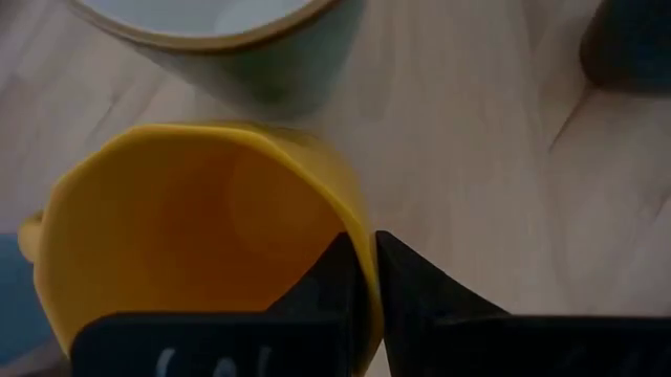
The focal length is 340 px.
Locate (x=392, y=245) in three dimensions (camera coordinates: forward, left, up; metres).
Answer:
(0.092, -0.015, -0.015)

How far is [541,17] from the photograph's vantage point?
0.237 m

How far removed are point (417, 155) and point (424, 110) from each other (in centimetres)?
2.6

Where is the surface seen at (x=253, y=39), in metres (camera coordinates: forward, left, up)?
(0.078, 0.020, 0.036)

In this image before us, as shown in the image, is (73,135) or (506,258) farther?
(73,135)

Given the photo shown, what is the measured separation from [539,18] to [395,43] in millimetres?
123

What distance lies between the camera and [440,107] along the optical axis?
19.3 cm

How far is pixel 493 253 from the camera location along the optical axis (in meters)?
0.191

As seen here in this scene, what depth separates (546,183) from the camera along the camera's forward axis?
0.236 m

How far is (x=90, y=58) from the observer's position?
0.227 m

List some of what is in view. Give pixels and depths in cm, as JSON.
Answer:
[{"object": "orange mug", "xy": [199, 230], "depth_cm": 14.6}]

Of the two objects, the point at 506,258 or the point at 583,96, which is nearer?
the point at 506,258

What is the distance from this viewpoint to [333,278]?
73 mm

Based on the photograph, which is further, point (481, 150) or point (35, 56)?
point (35, 56)

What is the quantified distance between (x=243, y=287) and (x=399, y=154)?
107mm

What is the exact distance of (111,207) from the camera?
0.335 feet

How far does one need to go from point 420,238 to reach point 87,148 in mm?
224

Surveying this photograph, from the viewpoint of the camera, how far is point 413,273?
0.246 feet
